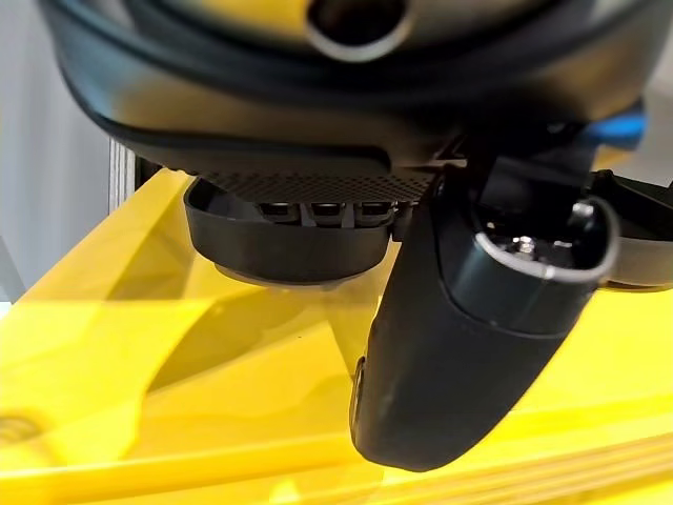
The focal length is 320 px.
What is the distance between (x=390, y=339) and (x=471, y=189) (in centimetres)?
3.5

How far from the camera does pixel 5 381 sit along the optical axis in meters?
0.110

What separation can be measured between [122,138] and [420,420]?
0.084 m

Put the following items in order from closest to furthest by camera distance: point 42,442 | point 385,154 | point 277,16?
point 277,16
point 385,154
point 42,442

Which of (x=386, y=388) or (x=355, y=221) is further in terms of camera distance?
(x=355, y=221)

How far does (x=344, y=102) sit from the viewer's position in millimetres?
50

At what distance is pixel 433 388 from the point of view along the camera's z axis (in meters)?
0.066

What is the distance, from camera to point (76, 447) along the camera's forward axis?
10.3 centimetres

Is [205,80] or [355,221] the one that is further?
[355,221]

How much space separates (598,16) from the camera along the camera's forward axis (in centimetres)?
3.8

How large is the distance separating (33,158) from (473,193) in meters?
0.946

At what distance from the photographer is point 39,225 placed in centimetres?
75.5

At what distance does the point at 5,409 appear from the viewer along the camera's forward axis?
0.103 metres

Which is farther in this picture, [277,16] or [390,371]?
[390,371]

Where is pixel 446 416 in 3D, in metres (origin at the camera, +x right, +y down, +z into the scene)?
(0.021, 0.033, 0.069)

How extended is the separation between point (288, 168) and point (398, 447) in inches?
2.77

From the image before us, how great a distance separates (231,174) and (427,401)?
0.217ft

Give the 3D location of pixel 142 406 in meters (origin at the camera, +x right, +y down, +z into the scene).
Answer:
(-0.075, 0.051, 0.115)

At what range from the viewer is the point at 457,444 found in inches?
2.97

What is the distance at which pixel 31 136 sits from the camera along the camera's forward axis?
64.1 cm

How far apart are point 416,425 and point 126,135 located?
0.084m

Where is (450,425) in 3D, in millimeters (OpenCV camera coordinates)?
(22, 36, 71)

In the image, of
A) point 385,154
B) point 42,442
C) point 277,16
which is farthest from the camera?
point 42,442
